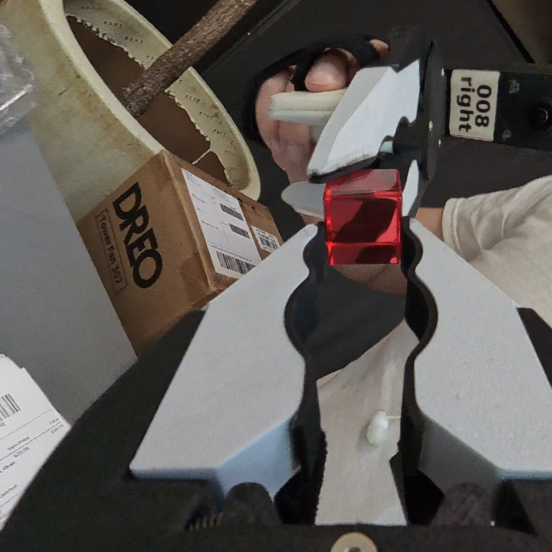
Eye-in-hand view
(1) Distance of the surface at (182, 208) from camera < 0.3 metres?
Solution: nope
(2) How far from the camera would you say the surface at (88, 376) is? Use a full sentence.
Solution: Along the camera's viewing axis, the surface at (88, 376) is 0.370 metres out.
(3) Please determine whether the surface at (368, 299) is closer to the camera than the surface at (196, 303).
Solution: nope
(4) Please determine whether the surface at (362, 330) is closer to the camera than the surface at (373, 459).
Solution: nope
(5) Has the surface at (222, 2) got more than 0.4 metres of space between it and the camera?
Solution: yep
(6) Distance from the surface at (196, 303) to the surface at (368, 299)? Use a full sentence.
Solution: The vector from the surface at (368, 299) to the surface at (196, 303) has a length of 1.522 metres.
